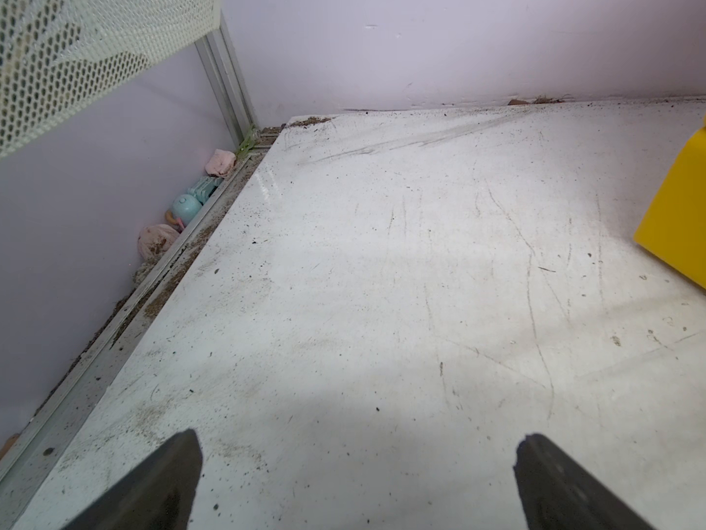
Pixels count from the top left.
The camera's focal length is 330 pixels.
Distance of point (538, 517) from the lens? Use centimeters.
Around 8.9cm.

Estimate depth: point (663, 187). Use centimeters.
18.0cm.

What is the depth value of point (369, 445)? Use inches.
It's about 6.5in away.

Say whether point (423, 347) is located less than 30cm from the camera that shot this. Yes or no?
Yes

